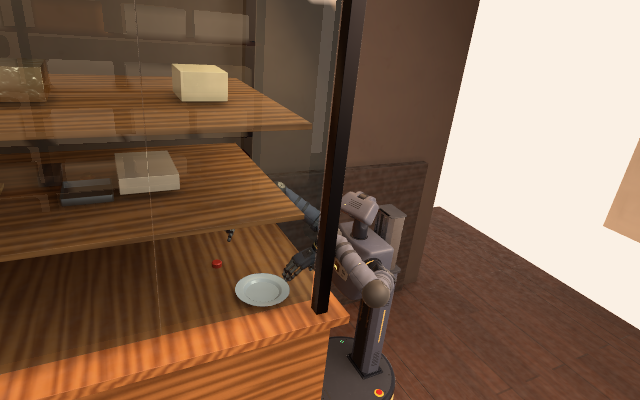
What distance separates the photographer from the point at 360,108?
8.490 feet

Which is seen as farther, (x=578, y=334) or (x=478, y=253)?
(x=478, y=253)

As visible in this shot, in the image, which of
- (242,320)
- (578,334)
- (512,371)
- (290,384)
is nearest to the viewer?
(242,320)

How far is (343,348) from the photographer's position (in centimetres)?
239.5

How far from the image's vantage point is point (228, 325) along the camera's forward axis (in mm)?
1511

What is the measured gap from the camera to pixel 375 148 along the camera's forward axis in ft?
9.080

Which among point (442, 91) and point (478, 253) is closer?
point (442, 91)

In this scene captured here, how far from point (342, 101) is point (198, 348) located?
3.076ft

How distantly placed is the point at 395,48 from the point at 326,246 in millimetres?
1563

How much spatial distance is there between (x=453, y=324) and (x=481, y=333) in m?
0.199

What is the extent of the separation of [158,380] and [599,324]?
3.301 meters

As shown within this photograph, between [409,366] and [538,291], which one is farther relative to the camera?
[538,291]

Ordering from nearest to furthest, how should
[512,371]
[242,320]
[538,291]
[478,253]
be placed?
[242,320]
[512,371]
[538,291]
[478,253]

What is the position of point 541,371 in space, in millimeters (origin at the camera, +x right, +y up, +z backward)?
(1451, -1123, -2732)

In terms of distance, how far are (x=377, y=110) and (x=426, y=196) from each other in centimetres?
87.5

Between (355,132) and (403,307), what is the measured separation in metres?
1.437

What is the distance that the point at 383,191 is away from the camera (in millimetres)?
2875

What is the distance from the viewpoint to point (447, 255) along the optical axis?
3996 mm

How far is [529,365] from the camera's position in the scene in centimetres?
277.1

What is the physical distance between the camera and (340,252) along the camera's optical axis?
1.515 m

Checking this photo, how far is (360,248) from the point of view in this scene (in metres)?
1.803

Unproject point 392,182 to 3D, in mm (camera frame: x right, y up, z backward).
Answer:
(500, 121, -2878)

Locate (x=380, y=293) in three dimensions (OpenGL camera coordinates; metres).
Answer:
(0.198, -0.307, -1.368)
